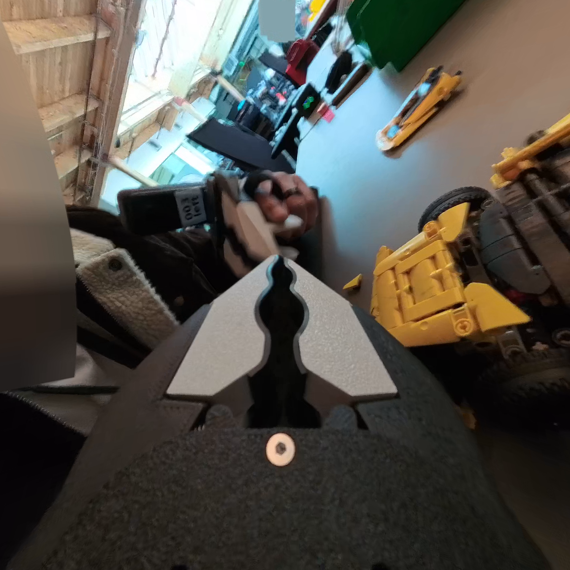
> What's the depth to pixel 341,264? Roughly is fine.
27 cm
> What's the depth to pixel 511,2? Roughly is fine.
25 cm
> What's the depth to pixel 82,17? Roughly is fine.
353 cm
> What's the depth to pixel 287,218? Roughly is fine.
20 cm
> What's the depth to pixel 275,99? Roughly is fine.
403 cm
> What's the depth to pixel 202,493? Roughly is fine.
4 cm
